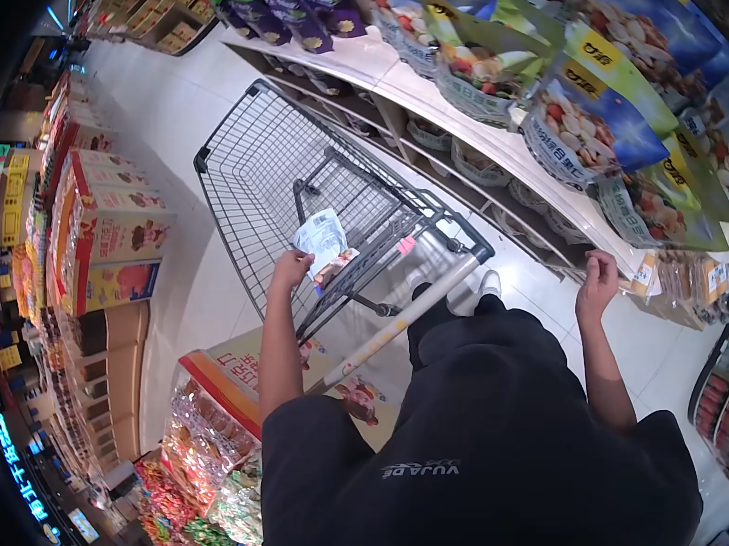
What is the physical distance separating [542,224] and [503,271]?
47.0 cm

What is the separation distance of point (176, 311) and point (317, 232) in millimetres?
1625

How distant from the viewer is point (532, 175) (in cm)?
53.2

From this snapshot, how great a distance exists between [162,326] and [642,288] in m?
2.830

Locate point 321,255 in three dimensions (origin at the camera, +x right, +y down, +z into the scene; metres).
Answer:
(-0.141, -0.058, 0.946)

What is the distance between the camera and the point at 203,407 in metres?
0.811

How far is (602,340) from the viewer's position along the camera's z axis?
33.4 centimetres

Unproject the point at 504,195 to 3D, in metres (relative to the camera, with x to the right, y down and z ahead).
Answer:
(0.457, -0.262, 0.853)

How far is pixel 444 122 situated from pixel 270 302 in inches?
20.95

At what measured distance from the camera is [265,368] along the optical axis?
417 millimetres

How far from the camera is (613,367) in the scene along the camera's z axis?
1.027 ft

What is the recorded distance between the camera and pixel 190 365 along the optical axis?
787 millimetres

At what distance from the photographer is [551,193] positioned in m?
0.525

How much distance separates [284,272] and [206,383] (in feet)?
1.803

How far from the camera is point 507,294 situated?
126.7 centimetres

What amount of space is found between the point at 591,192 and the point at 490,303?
770 millimetres

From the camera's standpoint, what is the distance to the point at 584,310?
35.3cm

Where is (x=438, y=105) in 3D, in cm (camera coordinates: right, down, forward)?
(15.9, -38.8, 56.4)
